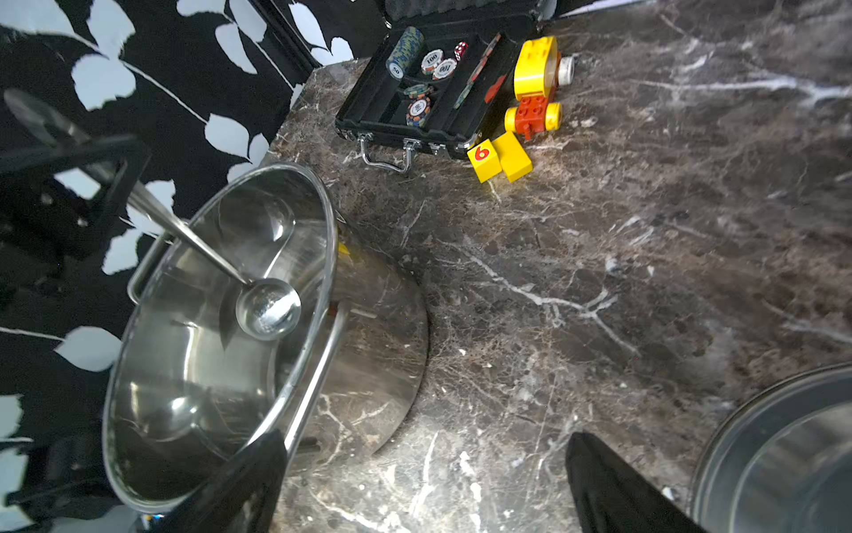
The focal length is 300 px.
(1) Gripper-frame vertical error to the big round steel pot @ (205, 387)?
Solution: Down: 5.8 in.
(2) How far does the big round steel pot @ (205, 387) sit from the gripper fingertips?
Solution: 12.3 in.
